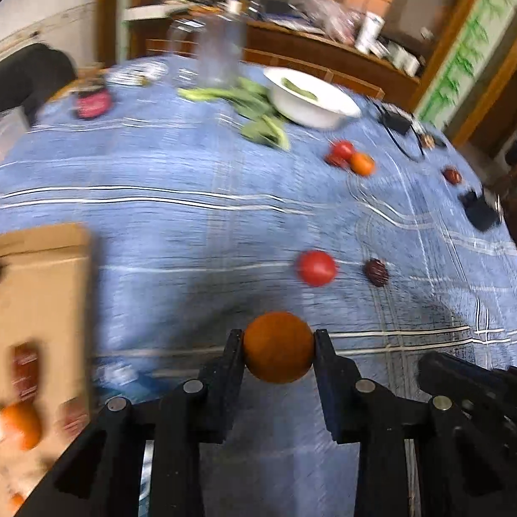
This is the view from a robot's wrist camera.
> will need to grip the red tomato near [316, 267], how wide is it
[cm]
3.4 cm
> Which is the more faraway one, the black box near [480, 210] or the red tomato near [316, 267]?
the black box
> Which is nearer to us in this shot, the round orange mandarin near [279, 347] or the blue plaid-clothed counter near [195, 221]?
the round orange mandarin
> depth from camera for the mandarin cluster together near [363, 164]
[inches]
11.9 in
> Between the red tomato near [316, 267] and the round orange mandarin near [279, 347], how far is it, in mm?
102 mm
